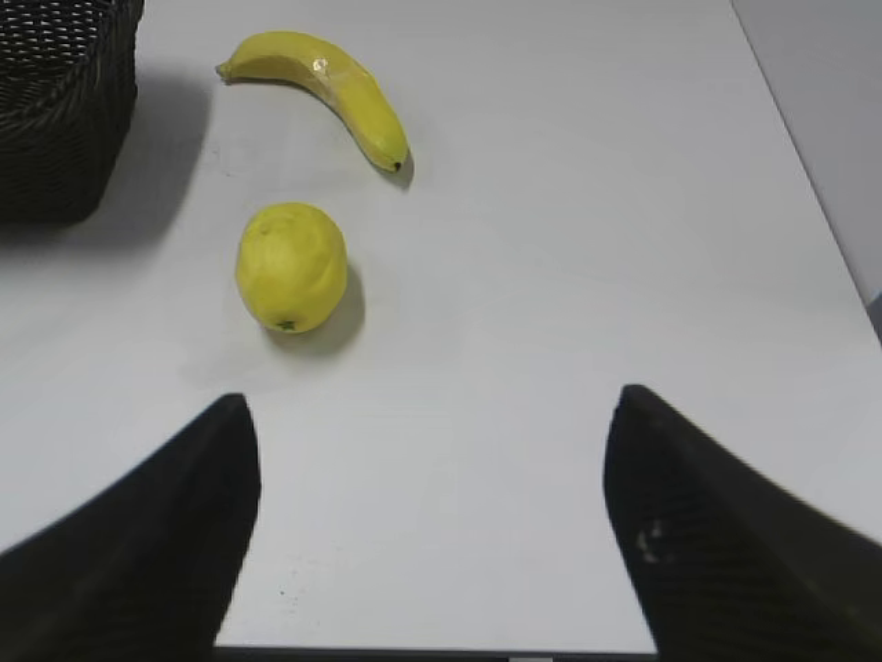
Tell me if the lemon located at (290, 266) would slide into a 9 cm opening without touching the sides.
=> yes
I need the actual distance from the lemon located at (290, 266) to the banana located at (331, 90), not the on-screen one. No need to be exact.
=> ~19 cm
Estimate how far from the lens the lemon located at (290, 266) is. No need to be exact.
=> ~36 cm
